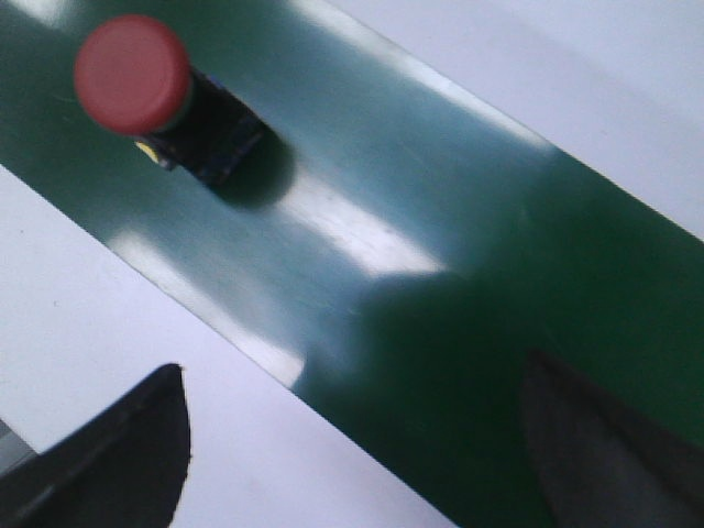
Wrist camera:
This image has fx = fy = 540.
(1) how far to the red button at pixel x=130, y=70 from gripper tips in each direction
Measure in cm. Roughly is fine. Write numbers in words.
Solution: Six centimetres left, seven centimetres up, four centimetres forward
